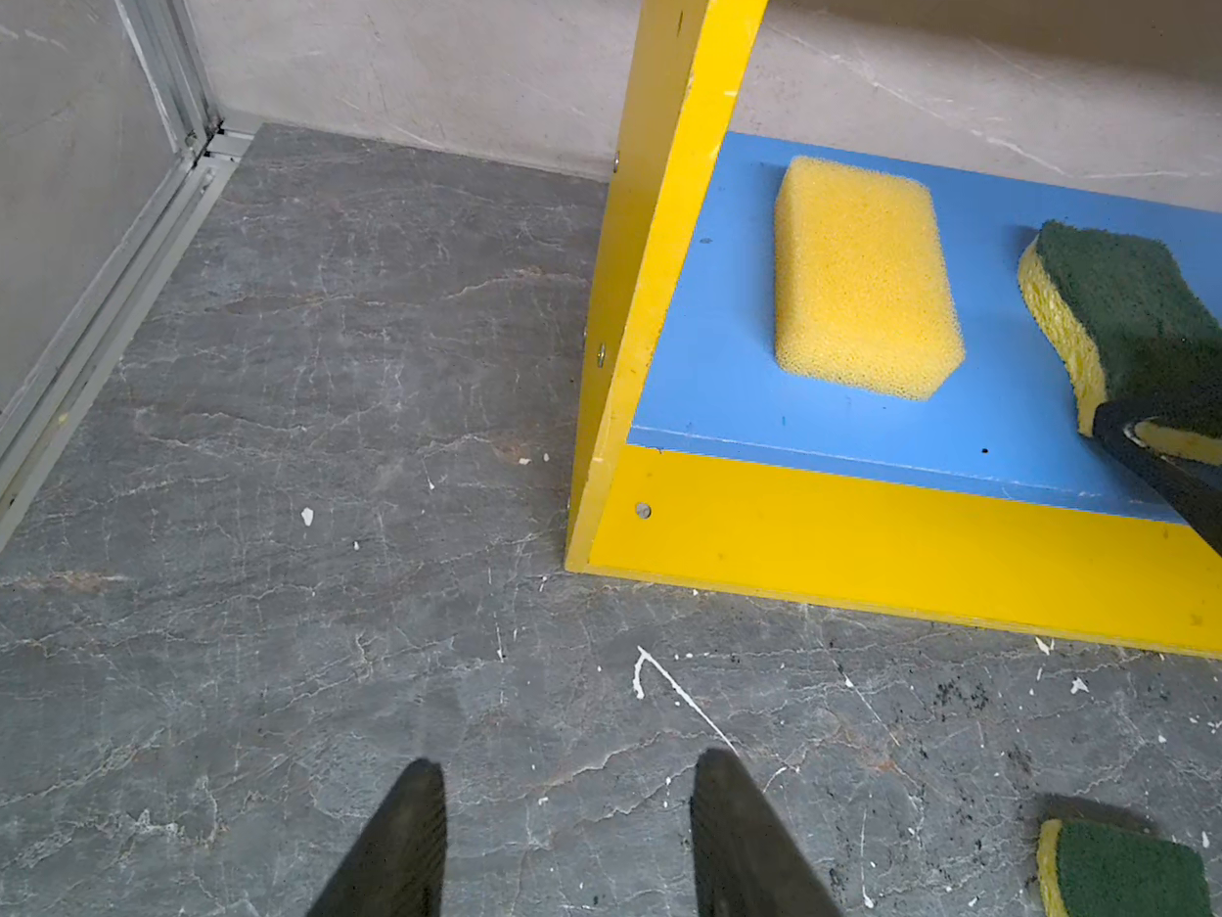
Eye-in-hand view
[request] An arrow drawn on the photo from the green sponge at 1123,885 to the yellow sponge at 869,330 points which way horizontally, right or left?
[reply] left
[request] If this photo were flipped left-to-right, would the yellow sponge at 869,330 be to the left or right of the green sponge at 1123,885?
[reply] right
